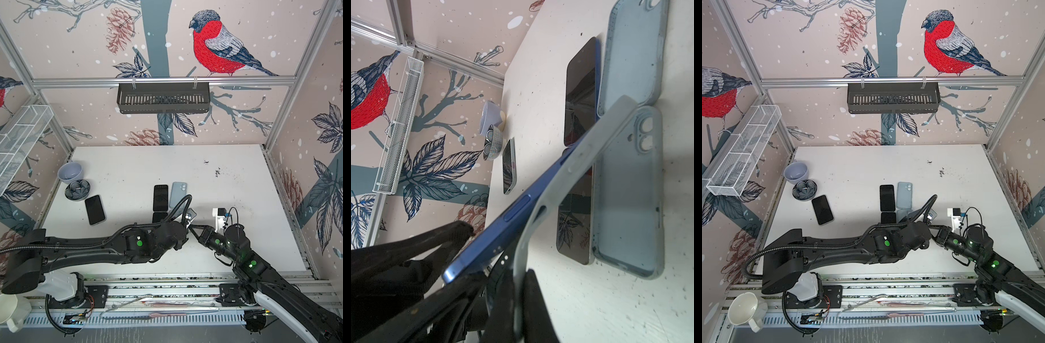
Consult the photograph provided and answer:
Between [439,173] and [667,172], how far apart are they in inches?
29.08

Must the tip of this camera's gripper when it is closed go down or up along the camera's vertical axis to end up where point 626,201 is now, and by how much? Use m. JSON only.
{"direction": "up", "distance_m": 0.020}

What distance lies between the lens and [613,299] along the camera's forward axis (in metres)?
0.199

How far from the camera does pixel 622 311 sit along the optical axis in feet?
0.619

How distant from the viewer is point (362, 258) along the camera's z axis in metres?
0.109

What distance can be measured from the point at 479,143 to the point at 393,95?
36.1 centimetres

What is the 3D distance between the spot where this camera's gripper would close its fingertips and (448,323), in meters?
0.049

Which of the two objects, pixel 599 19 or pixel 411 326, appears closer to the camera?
pixel 411 326

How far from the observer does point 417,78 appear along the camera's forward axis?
689 millimetres

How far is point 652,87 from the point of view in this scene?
191 millimetres

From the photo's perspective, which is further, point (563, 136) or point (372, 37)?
point (372, 37)

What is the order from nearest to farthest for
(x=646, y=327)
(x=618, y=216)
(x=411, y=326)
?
(x=411, y=326), (x=646, y=327), (x=618, y=216)

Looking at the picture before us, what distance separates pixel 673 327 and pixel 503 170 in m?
0.478

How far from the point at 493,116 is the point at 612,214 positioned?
0.538m

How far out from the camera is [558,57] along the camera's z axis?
40.1 cm

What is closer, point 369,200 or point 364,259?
point 364,259

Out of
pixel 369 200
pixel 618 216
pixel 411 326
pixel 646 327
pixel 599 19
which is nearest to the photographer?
pixel 411 326

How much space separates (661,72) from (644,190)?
110 millimetres

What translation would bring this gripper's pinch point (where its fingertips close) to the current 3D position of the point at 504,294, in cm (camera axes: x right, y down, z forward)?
(-0.4, -0.4, -1.9)

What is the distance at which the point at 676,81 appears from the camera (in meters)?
0.177

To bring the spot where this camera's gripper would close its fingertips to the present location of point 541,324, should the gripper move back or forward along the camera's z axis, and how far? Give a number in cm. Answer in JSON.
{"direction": "back", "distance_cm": 3.2}

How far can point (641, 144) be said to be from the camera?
196 millimetres

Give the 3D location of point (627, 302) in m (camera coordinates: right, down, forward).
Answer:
(0.099, 0.116, 0.186)

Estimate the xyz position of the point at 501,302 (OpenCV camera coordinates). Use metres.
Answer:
(-0.008, 0.045, 0.072)

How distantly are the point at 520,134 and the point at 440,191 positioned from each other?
16.35 inches

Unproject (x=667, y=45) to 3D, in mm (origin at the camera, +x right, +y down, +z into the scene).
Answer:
(142, -116, 191)

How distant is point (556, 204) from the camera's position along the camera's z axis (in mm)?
108
